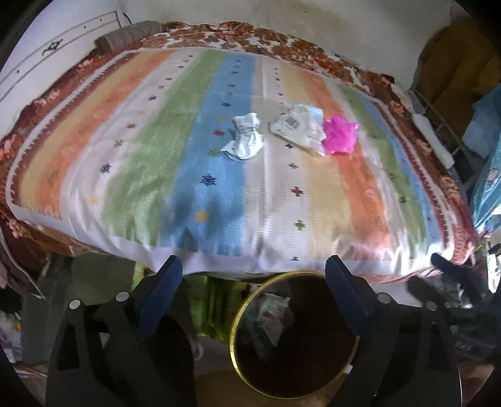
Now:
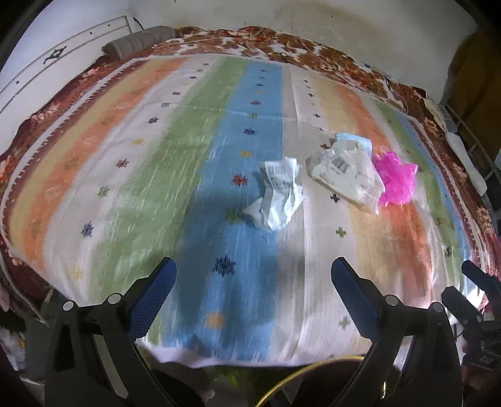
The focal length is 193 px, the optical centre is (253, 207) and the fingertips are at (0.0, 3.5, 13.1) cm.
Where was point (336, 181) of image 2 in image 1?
[289, 133]
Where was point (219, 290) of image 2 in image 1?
[204, 195]
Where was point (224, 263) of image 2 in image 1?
[208, 178]
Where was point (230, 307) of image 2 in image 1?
[212, 206]
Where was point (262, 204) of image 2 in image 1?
[234, 144]
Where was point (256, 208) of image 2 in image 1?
[230, 146]
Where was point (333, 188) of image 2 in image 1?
[286, 138]
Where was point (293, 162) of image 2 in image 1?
[253, 115]
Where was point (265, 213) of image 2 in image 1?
[235, 148]
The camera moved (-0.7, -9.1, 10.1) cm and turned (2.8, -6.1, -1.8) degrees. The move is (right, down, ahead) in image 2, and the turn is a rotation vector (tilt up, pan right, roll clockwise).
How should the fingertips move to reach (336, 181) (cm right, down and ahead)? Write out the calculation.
Match in image 1: (289, 133)
Lens distortion: too large to triangulate
Depth ≈ 26.7 cm
Right of the camera ≈ 12.3 cm
Down from the camera ≈ -3.9 cm
Offset = (right, down, depth) - fingertips = (12.3, -3.9, 26.7) - (0.0, 3.5, 13.1) = (12.3, -7.4, 13.6) cm
Between the fingers? no
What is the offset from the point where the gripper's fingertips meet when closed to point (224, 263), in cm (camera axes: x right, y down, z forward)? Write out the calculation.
Match in image 1: (208, 178)
Lens distortion: small
Without the rotation = (208, 178) rotated by (-2.8, 6.1, 1.8) degrees = (230, 187)
Parallax in y = 187 - 263 = -76 px
Pixels from centre = 187 - 207 = -20 px
Depth = (focal length * move down - pixels from centre * move ahead) / parallax = (193 * (-9.1) - (-20) * 10.1) / (-76) = (-1756.3 - (-202)) / (-76) = -1554.3 / (-76) = 20.5 cm
Right of the camera ≈ -3.2 cm
Down from the camera ≈ 6.2 cm
Offset = (right, down, depth) - fingertips = (-3.2, 6.2, 20.5) - (0.0, 3.5, 13.1) = (-3.2, 2.7, 7.4) cm
Between the fingers? no
